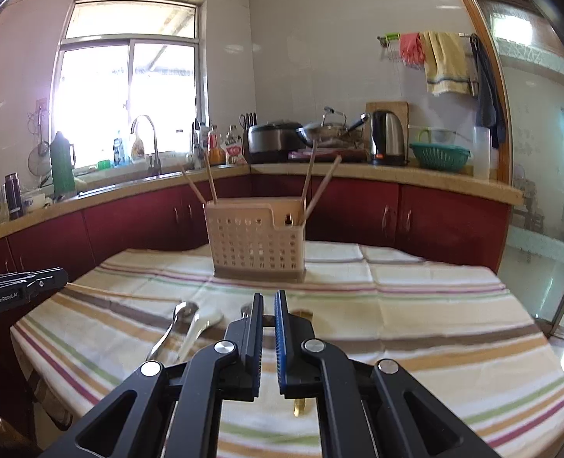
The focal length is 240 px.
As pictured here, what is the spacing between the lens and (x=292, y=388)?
0.208 feet

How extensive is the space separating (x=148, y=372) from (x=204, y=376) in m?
0.019

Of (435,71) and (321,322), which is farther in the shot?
(435,71)

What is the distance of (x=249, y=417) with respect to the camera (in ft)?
0.590

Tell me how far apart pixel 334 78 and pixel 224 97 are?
83.1 centimetres

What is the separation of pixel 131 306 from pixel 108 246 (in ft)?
1.656

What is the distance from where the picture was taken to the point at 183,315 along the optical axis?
1.103ft

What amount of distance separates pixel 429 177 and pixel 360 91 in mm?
900

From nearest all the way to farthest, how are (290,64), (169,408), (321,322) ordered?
1. (169,408)
2. (321,322)
3. (290,64)

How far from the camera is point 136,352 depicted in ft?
0.831

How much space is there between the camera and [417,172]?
2.055 ft

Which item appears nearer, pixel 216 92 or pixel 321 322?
pixel 321 322

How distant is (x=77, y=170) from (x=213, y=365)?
1.557m

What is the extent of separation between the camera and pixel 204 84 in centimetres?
147.5

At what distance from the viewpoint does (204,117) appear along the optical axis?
5.139 ft

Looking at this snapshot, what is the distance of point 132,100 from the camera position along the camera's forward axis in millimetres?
1185

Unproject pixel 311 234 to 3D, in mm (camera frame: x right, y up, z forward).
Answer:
(124, -22, 994)

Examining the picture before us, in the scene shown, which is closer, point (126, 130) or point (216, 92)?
point (126, 130)

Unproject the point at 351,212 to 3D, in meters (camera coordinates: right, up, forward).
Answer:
(0.252, 0.061, 0.832)

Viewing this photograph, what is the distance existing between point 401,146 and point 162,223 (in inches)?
39.51

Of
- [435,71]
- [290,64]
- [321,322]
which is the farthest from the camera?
[290,64]

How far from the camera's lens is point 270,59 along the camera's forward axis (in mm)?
1565

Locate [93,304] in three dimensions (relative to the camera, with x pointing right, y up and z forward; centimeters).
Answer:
(-37.6, -14.8, 34.6)
